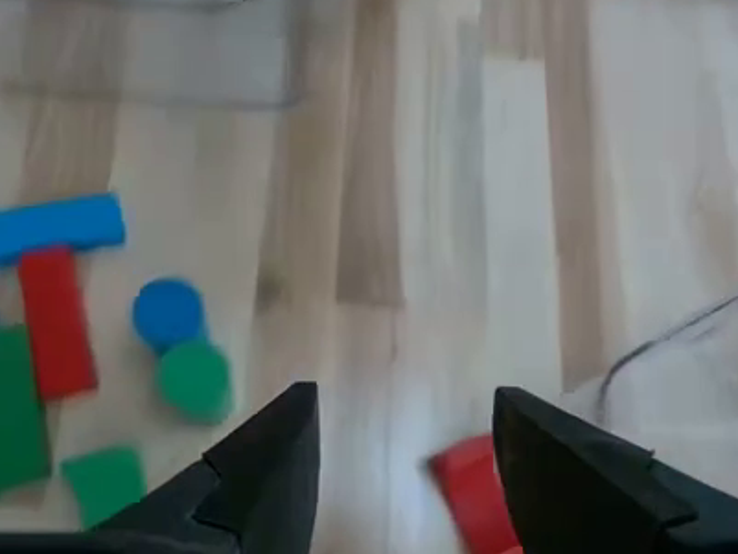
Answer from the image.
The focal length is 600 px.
Along its longest axis, the red bar @ (54,304) measures 7 centimeters.
Side to side, the width of the red bar @ (54,304) is about 3 centimeters.
The red arch block @ (462,466) lies at roughly 28 centimeters from the camera.
A straight line from the red arch block @ (462,466) to the green block @ (102,472) would be 16 centimeters long.
